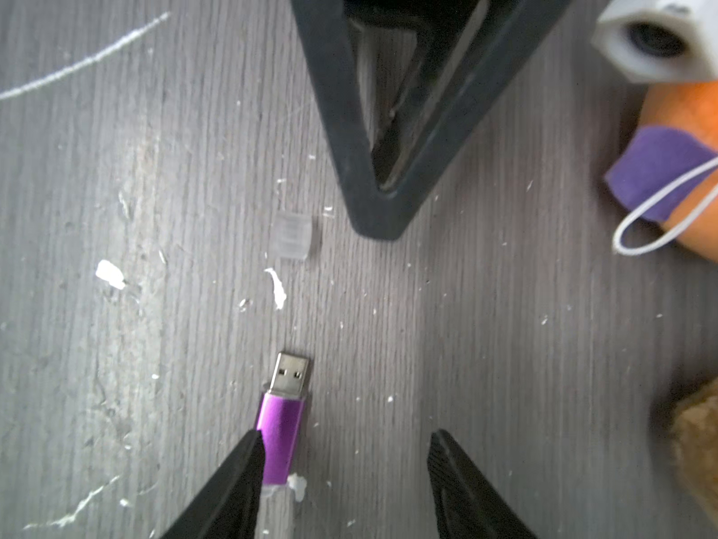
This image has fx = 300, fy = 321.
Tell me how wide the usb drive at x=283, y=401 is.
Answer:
Probably around 1.6 cm.
